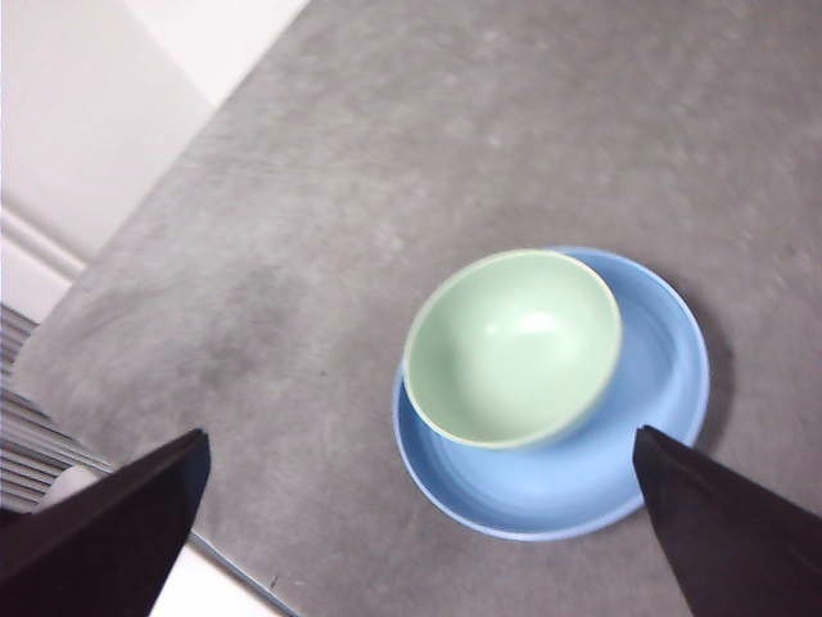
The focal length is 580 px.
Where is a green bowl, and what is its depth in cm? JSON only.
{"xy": [511, 354], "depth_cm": 40.6}
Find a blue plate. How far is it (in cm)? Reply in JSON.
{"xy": [572, 487], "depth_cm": 34.1}
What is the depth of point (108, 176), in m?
1.318
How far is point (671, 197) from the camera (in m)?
0.422
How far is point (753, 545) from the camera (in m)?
0.084
